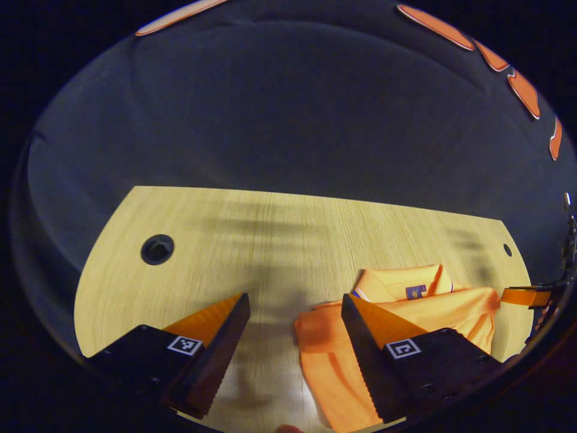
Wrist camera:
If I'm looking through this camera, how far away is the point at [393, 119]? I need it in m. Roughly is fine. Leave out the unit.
0.21

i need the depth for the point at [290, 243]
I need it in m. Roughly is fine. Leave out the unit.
0.28

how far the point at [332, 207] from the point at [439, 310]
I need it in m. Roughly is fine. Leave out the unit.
0.28

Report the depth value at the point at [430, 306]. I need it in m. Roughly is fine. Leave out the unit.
0.19

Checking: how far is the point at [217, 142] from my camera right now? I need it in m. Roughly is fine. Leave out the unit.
0.25

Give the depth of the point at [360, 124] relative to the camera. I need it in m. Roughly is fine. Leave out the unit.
0.22

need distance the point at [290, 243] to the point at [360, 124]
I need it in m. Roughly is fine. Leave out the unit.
0.22

